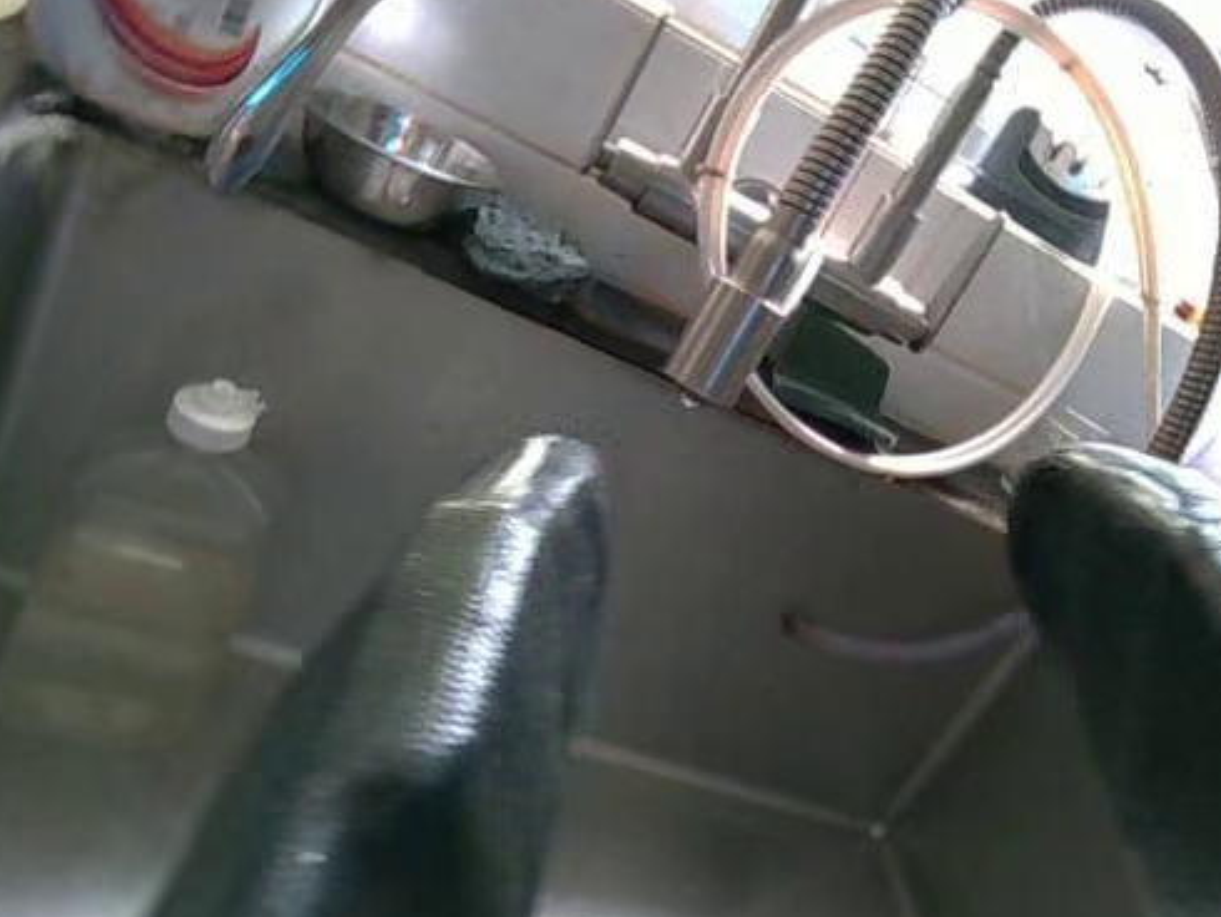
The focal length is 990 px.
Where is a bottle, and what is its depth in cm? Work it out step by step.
Pixel: (138, 599)
Edge pixels: (58, 529), (248, 602)
Span in the image = √((248 - 58)² + (602 - 529)²) = 204 px
Actual span ≈ 7.7 cm
Distance from the camera = focal length × actual span / span in the image = 990 × 7.7 / 204 = 37.4 cm
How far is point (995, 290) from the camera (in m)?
0.545
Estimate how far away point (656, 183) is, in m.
0.444
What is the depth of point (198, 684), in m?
0.437
